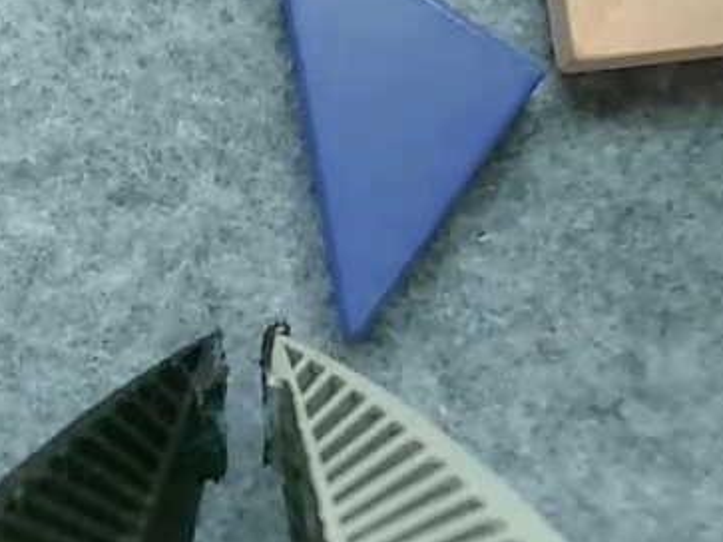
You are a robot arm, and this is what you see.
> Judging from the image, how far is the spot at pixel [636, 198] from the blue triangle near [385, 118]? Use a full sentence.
The Euclidean distance from the spot at pixel [636, 198] to the blue triangle near [385, 118] measures 4.0 centimetres.
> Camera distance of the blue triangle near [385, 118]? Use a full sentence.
The blue triangle near [385, 118] is at a depth of 12.6 centimetres.
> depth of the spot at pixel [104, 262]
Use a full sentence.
Seen from the camera, the spot at pixel [104, 262] lies at a depth of 13.2 centimetres.
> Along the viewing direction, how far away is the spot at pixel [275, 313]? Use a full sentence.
The distance between the camera and the spot at pixel [275, 313] comes out to 13.4 centimetres.
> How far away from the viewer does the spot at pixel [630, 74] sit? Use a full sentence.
The depth of the spot at pixel [630, 74] is 13.7 centimetres.
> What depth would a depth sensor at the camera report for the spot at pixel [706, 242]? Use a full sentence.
The z-distance from the camera to the spot at pixel [706, 242] is 13.7 centimetres.
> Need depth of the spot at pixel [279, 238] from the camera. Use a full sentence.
The picture puts the spot at pixel [279, 238] at a depth of 13.4 centimetres.
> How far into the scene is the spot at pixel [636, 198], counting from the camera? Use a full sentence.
From where the picture was taken, the spot at pixel [636, 198] is about 13.7 centimetres away.
